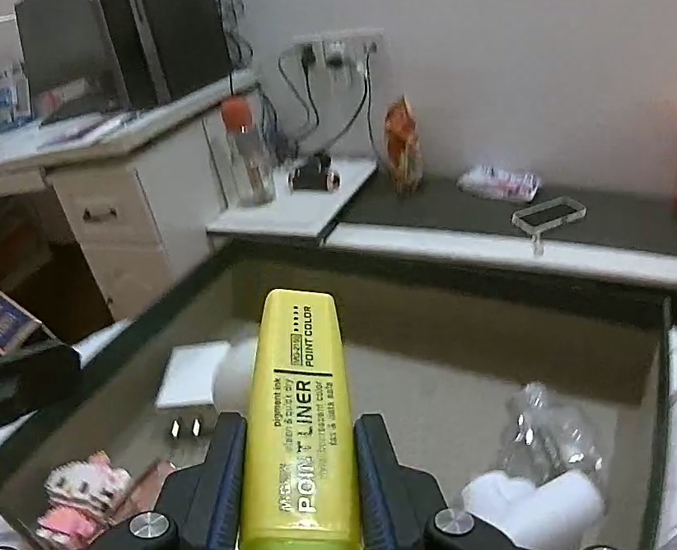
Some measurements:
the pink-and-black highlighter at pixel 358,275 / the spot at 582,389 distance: pink-and-black highlighter not found
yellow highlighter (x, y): 303,455
